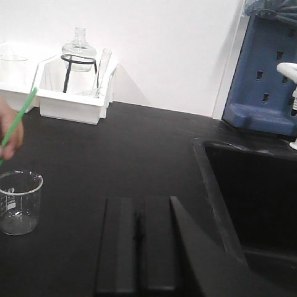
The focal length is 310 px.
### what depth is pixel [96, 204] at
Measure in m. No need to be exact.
0.42 meters

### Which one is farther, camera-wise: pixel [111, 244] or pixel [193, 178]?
pixel [193, 178]

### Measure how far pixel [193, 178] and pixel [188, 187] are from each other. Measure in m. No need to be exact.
0.04 meters

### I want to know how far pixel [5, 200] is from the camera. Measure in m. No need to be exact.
0.32 meters

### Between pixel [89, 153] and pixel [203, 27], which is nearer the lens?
pixel [89, 153]

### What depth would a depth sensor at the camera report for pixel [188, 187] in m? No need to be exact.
0.51 meters

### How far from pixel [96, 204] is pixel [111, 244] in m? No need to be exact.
0.34 meters

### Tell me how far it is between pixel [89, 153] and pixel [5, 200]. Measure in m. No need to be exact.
0.24 meters

